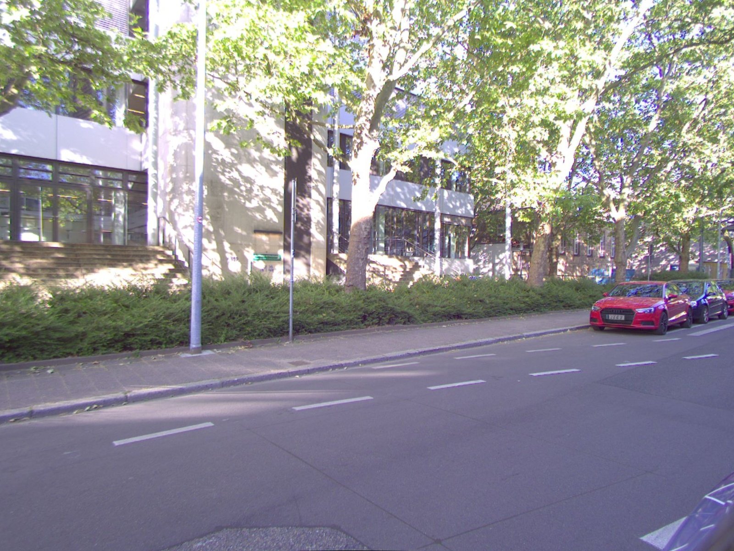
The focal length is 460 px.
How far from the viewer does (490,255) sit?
44342 mm

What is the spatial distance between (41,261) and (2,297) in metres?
6.47

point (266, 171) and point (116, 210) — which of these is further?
point (116, 210)

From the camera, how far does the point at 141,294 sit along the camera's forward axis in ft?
29.6

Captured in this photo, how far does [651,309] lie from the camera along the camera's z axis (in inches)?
481

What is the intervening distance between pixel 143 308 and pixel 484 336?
7371 millimetres

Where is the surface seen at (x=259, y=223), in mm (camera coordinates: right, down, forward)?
(-4207, -1961, 17733)

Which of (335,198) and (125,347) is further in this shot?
(335,198)

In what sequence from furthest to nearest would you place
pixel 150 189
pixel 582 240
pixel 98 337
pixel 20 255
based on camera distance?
pixel 582 240 > pixel 150 189 > pixel 20 255 > pixel 98 337

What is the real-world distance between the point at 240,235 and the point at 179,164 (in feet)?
10.6

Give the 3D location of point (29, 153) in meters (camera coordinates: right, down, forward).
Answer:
(-12.64, -4.42, 16.65)

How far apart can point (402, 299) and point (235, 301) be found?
4493 millimetres

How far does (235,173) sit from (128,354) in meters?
10.9

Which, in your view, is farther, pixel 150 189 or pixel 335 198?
pixel 335 198

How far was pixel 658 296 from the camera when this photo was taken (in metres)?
12.6

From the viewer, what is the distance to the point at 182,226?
53.6 ft

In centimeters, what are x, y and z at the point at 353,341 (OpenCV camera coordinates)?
(-30, 132, 942)

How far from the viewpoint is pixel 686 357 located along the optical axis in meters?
8.51

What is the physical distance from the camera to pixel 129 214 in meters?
21.0

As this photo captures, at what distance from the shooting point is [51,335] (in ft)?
22.6

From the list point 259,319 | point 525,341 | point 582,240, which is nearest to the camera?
point 259,319

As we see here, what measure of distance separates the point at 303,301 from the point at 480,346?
4048 mm

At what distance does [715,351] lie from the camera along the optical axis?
917 centimetres
